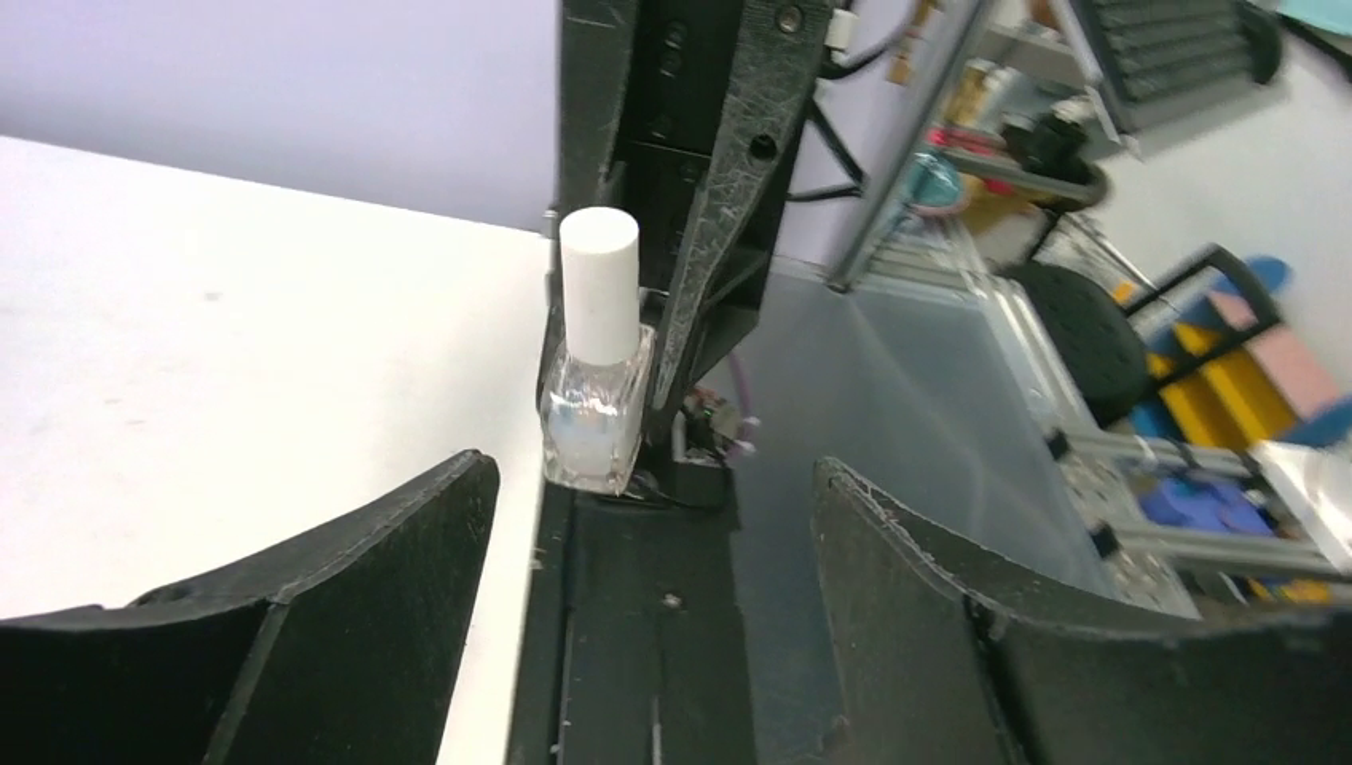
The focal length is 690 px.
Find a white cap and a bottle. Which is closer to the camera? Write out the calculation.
White cap: at (598, 230), depth: about 13.3 cm
Bottle: at (593, 391), depth: about 15.4 cm
Comparison: 13.3 < 15.4
Closer to the camera: white cap
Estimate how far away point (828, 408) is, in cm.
71.8
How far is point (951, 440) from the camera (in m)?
0.731
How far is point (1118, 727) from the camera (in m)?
0.049
